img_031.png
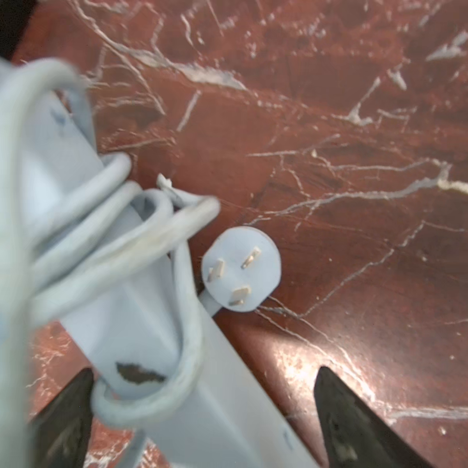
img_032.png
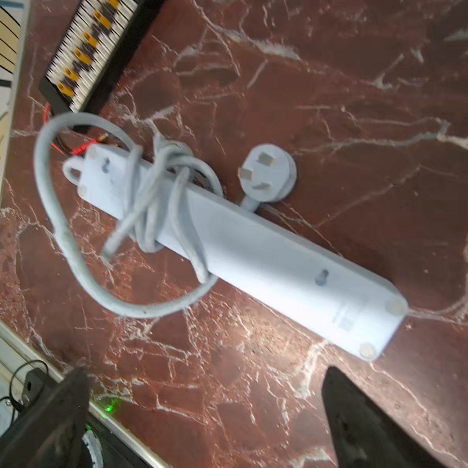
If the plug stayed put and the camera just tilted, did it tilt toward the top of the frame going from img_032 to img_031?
Yes.
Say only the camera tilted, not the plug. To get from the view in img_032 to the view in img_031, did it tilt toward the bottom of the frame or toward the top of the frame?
Toward the top of the frame.
